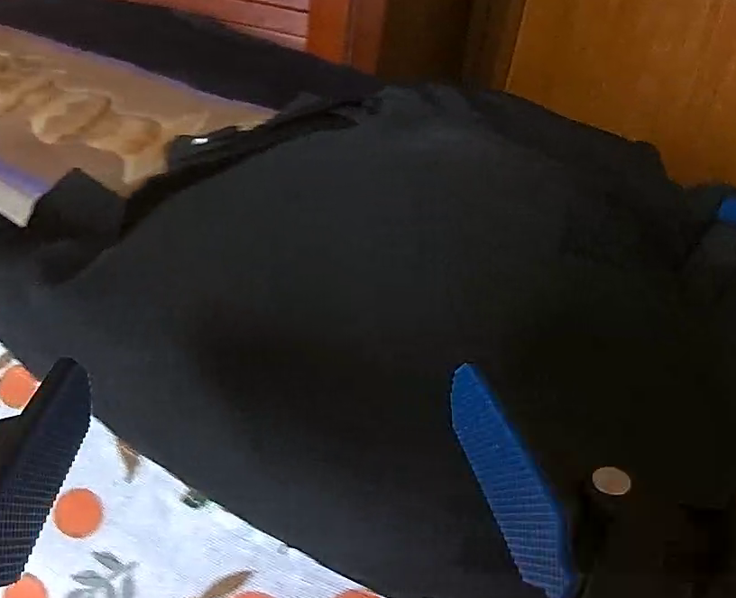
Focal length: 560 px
> Tell me how far into the scene the spot at (502, 54) sits, measured from the camera. Report lengths in centimeters. Just the number.
91.5
> What's the camera's distance to the spot at (670, 5)? Report lengths in centimeters. Just the number.
74.4
> For the spot at (377, 129) and the spot at (228, 332), which is farther from the camera?
spot at (377, 129)
> Which one is closer to the lens, the spot at (115, 139) or the spot at (683, 87), in this image?
spot at (115, 139)
> please estimate depth for the spot at (412, 467)
Report lengths in centimeters. Just the number.
13.5
> Let me check the distance from the spot at (670, 5) to the spot at (377, 129). Report lengths in centimeters. Just the number.
85.6
> Please give distance of the spot at (412, 467) from the spot at (115, 139). Report lengths in centimeters. Just the number.
29.7
> Give me the direct distance from the spot at (683, 87) to the spot at (502, 54). Report lengths in centimeters. Just the number.
34.8
